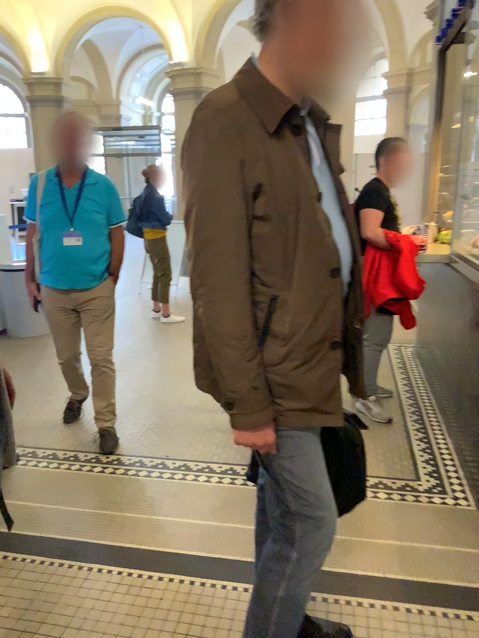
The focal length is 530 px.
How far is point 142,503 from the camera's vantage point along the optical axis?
8.02ft

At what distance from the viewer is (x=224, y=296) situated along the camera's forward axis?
1.16m

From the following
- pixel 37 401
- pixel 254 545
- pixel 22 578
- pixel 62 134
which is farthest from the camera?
pixel 37 401

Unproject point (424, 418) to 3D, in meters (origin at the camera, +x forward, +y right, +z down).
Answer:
(3.24, 1.12, 0.62)

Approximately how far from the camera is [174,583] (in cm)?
195

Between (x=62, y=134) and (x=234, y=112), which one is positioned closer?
(x=234, y=112)

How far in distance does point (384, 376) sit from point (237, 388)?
2978 mm

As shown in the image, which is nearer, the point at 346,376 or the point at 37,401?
the point at 346,376

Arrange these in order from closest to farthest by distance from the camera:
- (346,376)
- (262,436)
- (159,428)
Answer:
(262,436) → (346,376) → (159,428)

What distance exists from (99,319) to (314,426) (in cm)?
190

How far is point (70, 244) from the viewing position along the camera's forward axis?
278 cm

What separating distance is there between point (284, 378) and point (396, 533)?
133 centimetres

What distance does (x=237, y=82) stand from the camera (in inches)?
47.2

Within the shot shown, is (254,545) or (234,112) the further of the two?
(254,545)

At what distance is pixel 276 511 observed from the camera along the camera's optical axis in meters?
1.35

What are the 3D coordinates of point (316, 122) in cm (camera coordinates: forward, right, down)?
(129, 19, -47)

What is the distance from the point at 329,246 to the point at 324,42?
0.44 metres

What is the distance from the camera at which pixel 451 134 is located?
125 inches

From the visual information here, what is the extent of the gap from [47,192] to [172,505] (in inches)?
67.9

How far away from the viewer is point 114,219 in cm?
291

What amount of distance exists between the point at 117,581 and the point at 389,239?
7.63 feet

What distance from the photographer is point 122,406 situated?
3543 millimetres

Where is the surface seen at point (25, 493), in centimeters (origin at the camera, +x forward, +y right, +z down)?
(256, -104, 85)
